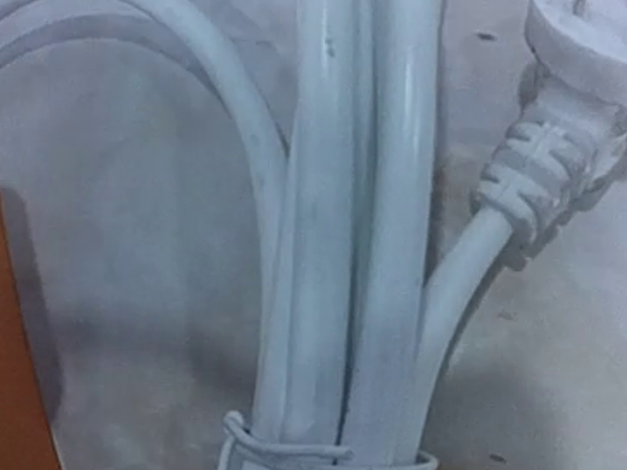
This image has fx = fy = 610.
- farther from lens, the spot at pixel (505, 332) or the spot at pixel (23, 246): The spot at pixel (23, 246).
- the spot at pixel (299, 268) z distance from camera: 0.073 m.
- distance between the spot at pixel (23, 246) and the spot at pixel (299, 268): 0.083 m.
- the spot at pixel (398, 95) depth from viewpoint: 0.075 m.
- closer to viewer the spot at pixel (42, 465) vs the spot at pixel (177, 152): The spot at pixel (42, 465).
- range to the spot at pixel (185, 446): 0.109 m.
